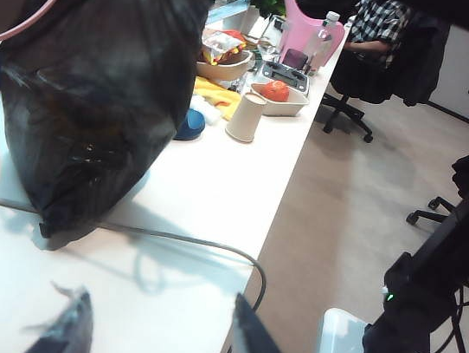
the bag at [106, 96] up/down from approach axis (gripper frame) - Down by 0.09 m.
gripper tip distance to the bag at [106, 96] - 0.38 m.
